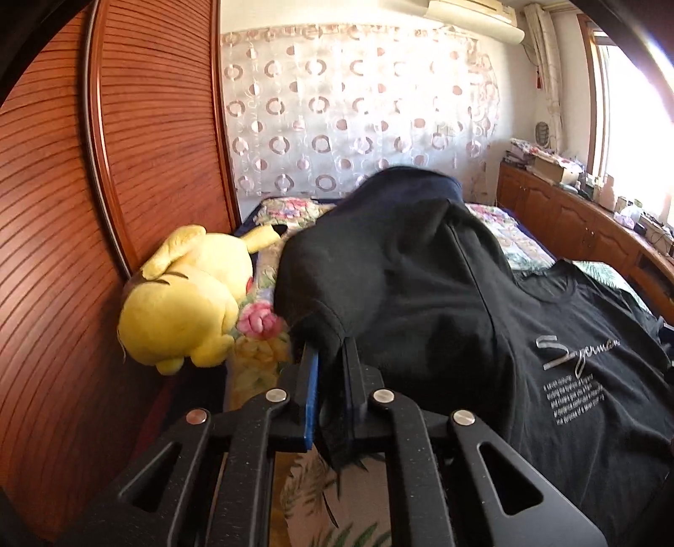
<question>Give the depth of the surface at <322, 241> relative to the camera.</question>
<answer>About 20.8 centimetres</answer>
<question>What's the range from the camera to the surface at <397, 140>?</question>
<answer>About 171.4 centimetres</answer>
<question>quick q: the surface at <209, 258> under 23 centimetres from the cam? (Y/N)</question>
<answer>N</answer>
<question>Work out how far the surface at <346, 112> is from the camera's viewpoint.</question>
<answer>About 160.1 centimetres</answer>
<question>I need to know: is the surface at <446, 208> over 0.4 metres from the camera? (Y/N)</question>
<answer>N</answer>
